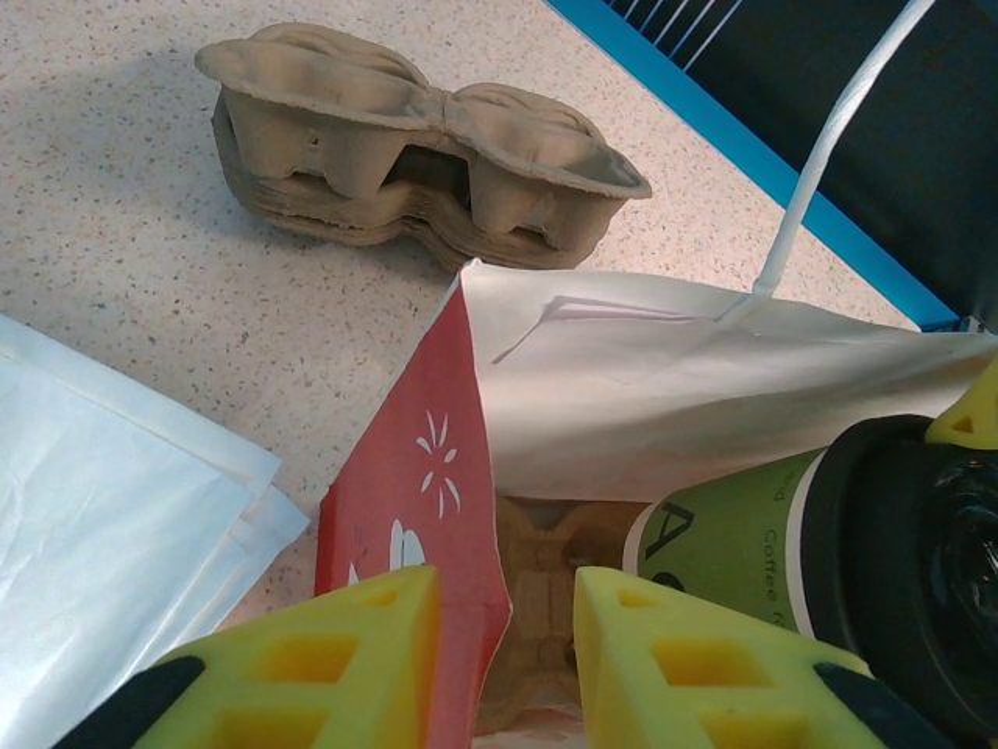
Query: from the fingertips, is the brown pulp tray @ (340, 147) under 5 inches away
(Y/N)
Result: N.
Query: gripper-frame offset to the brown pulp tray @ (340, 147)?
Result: 2.9 inches left / 1.6 inches up / 8.4 inches forward.
